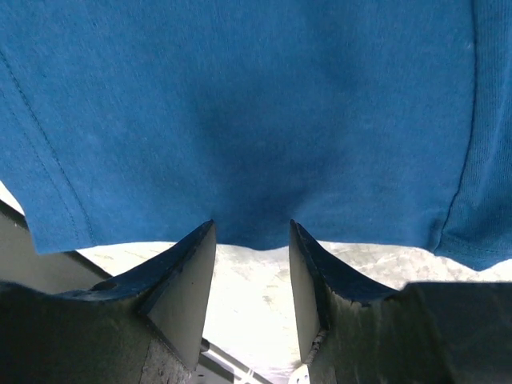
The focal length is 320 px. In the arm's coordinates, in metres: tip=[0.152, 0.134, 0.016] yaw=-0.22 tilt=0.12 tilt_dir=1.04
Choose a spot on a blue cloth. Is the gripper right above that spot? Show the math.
Blue cloth: pixel (353, 119)
Where the gripper would land: (251, 218)
Offset right in the image ~ 0.040 m
Offset up in the image ~ 0.053 m
Image right, in the arm's axes = (cos(yaw), sin(yaw)) = (cos(-0.22), sin(-0.22)) = (0.976, -0.218)
Image up, in the arm's axes = (-sin(yaw), cos(yaw)) = (0.218, 0.976)
Move = offset right * image right + offset up * image up = 0.040 * (0.976, -0.218) + 0.053 * (0.218, 0.976) = (0.051, 0.043) m
New position = tip + move = (0.152, 0.134) + (0.051, 0.043) = (0.203, 0.177) m
Length of the move = sqrt(0.051**2 + 0.043**2) = 0.067 m
Lined up (within 0.02 m)? 0.067 >= 0.02, so no
